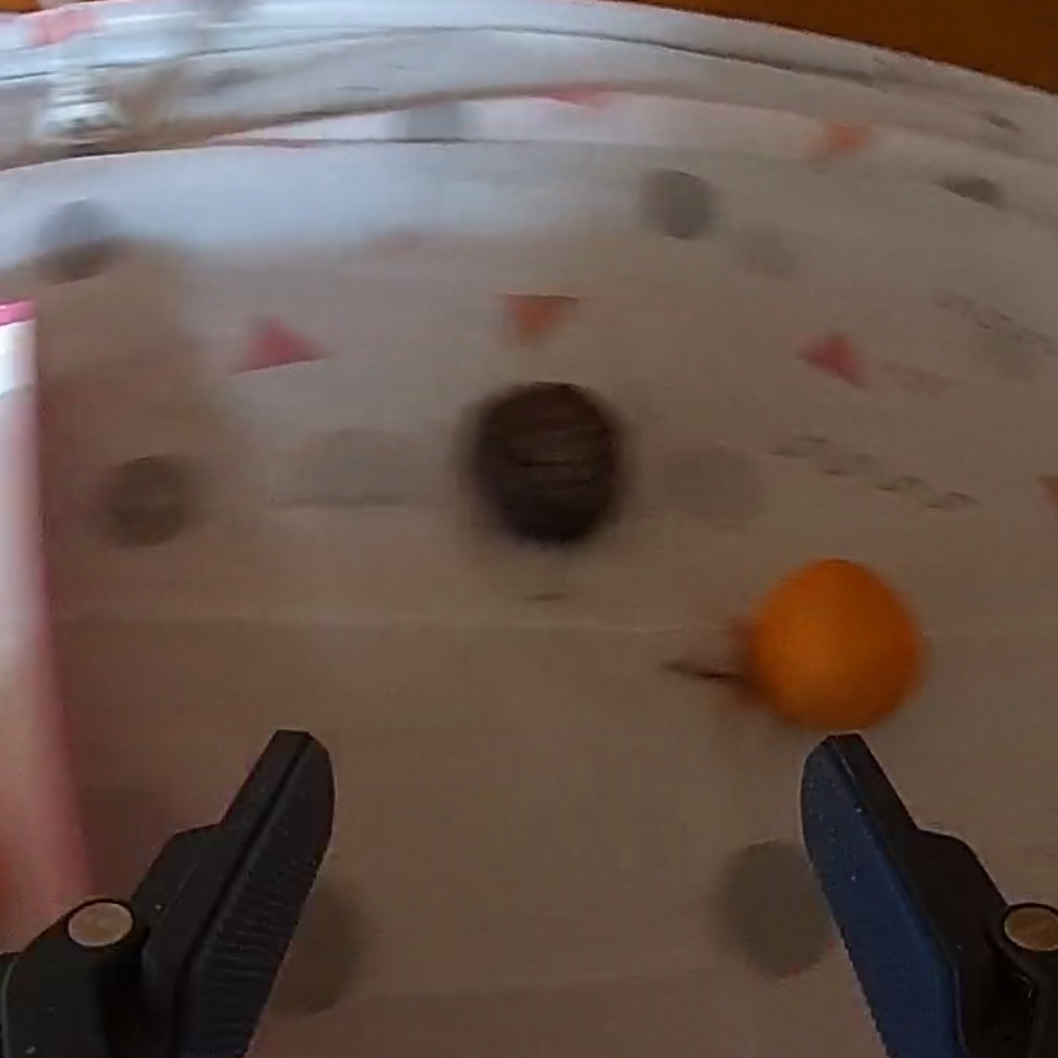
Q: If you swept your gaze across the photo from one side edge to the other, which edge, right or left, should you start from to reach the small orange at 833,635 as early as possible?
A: right
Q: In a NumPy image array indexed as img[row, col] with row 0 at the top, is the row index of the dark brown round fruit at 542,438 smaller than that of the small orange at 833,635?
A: yes
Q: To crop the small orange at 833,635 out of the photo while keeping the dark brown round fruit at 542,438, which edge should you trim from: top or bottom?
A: bottom
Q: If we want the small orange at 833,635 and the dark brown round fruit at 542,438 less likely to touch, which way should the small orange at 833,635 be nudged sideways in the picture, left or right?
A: right
